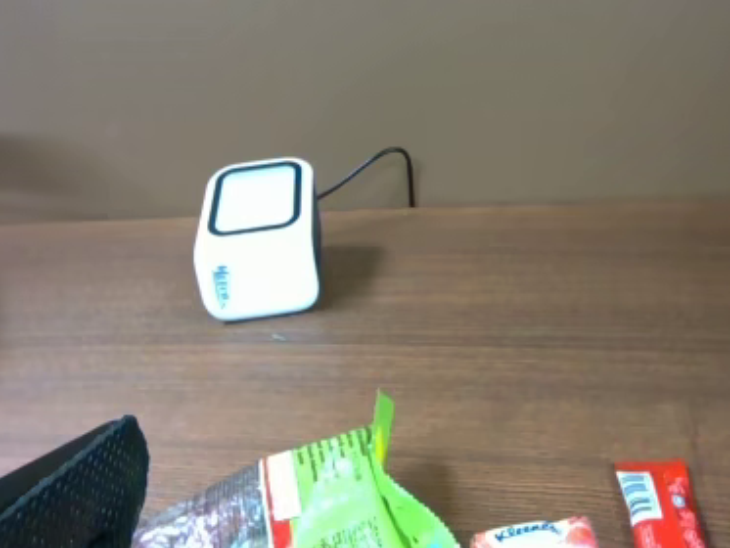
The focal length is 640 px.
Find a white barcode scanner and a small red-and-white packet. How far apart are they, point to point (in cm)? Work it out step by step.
White barcode scanner: at (255, 249), depth ≈ 47.0 cm
Small red-and-white packet: at (656, 486), depth ≈ 30.3 cm
Offset in the image plane ≈ 26.6 cm
Depth offset = 47.0 − 30.3 = 16.7 cm
Straight-line distance = √(offset in the image plane² + depth offset²) = √(26.6² + 16.7²) = 31.4 cm
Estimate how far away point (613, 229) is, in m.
0.562
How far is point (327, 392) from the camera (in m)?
0.401
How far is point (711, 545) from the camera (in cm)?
28.1
